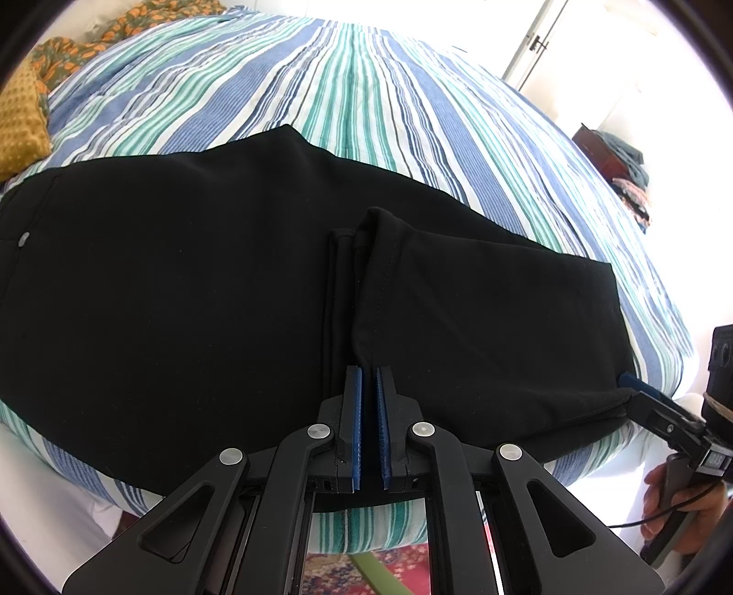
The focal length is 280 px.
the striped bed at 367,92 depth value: 32.6 centimetres.
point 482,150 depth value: 31.9 centimetres.
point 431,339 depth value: 13.8 centimetres.
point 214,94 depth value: 24.4 centimetres.
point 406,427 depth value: 7.8 centimetres.
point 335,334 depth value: 12.6 centimetres.
